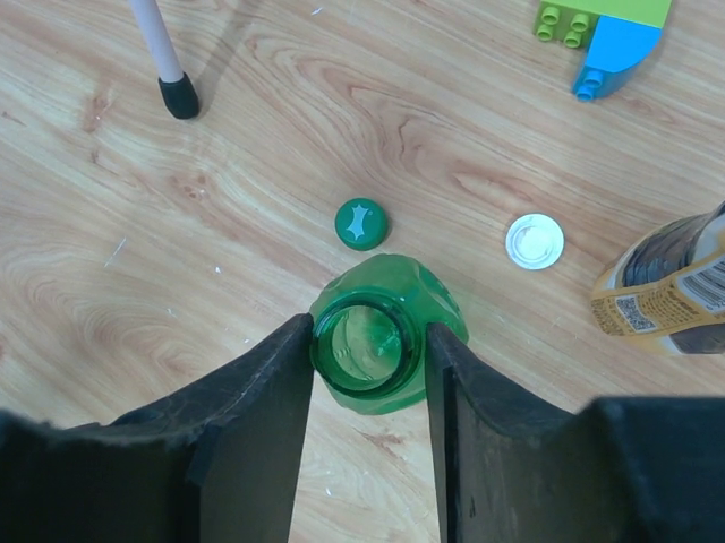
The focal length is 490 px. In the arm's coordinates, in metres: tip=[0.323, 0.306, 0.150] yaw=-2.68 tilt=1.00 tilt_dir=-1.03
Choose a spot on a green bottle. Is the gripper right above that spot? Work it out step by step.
Green bottle: pixel (380, 302)
Where the gripper would land: (367, 327)
Gap right in the image ≈ 0.004 m
Gap up in the image ≈ 0.007 m
Image right, in the arm's axes = (cos(yaw), sin(yaw)) = (cos(-2.68), sin(-2.68)) = (-0.895, -0.445)
Image up, in the arm's axes = (-sin(yaw), cos(yaw)) = (0.445, -0.895)
Move = gap right · image right + gap up · image up = 0.004 · (-0.895, -0.445) + 0.007 · (0.445, -0.895) = (0.000, -0.008) m
Target = tip + move = (0.323, 0.306) + (0.000, -0.008) = (0.323, 0.298) m
Distance to move = √(0.000² + (-0.008)²) = 0.008 m
Lined up (within 0.02 m)? 0.008 < 0.02, so yes
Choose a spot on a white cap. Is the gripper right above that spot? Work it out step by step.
White cap: pixel (534, 238)
Where the gripper would land: (367, 327)
Gap right in the image ≈ 0.072 m
Gap up in the image ≈ 0.048 m
Image right, in the arm's axes = (cos(yaw), sin(yaw)) = (cos(-2.68), sin(-2.68)) = (-0.895, -0.445)
Image up, in the arm's axes = (-sin(yaw), cos(yaw)) = (0.445, -0.895)
Move = gap right · image right + gap up · image up = 0.072 · (-0.895, -0.445) + 0.048 · (0.445, -0.895) = (-0.043, -0.075) m
Target = tip + move = (0.323, 0.306) + (-0.043, -0.075) = (0.280, 0.231) m
Distance to move = √((-0.043)² + (-0.075)²) = 0.086 m
Lined up (within 0.02 m)? 0.086 ≥ 0.02, so no
